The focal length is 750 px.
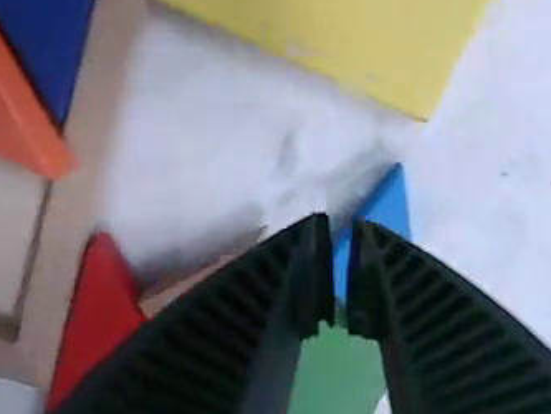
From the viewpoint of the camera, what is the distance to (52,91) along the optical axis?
17.3cm

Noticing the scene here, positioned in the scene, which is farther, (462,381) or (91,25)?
(91,25)

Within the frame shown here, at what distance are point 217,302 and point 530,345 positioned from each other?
4.4cm

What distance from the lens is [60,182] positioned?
180 mm

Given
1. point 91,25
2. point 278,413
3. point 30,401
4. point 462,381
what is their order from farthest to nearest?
point 30,401, point 91,25, point 278,413, point 462,381

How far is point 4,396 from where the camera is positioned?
204 millimetres

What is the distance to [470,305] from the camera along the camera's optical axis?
10.7 centimetres

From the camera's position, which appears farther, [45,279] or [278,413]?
[45,279]

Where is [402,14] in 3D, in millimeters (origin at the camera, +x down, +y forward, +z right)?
(-43, 164, 28)

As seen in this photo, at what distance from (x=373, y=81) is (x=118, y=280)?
76 mm

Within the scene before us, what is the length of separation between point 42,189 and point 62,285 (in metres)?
0.023

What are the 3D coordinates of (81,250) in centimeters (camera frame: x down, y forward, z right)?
(1.0, 18.3, -4.5)

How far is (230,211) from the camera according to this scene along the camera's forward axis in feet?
0.611

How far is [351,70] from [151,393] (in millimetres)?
95

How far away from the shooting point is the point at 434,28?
16.4 cm

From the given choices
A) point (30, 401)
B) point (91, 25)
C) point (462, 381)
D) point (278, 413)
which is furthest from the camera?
point (30, 401)

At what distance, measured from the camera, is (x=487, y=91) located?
0.565 ft

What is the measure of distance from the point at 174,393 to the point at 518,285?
0.113 m

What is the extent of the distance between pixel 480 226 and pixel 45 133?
0.103 m

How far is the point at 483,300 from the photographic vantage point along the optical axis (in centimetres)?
10.8

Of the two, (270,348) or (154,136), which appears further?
(154,136)

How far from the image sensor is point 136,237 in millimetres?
190

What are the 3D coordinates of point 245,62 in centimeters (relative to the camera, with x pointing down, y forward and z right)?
(-3.4, 17.7, -0.7)
